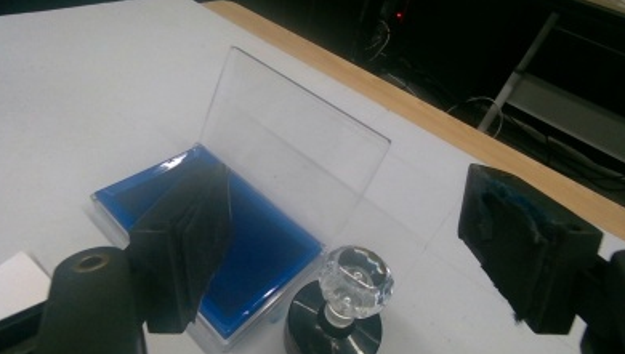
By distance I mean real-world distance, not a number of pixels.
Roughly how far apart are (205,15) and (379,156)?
0.419 metres

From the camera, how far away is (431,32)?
1.725 m

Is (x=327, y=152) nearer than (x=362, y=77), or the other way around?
(x=327, y=152)

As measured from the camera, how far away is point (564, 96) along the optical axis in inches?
52.74

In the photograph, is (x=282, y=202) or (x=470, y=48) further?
(x=470, y=48)

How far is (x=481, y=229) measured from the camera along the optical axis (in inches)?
3.53

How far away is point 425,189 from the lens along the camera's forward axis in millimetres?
314

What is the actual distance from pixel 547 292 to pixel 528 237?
0.011 metres

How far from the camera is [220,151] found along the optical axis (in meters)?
0.276

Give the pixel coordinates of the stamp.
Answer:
(337, 316)

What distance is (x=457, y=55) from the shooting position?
5.394ft

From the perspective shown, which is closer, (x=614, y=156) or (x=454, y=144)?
(x=454, y=144)

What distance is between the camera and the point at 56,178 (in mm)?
251

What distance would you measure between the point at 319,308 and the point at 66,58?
0.368m

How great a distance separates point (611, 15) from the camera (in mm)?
798

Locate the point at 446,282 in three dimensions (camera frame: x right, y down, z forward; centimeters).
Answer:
(9.6, 7.5, 24.6)

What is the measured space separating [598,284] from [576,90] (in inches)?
63.40

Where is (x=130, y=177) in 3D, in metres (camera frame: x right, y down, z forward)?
(-0.127, 0.000, 0.244)
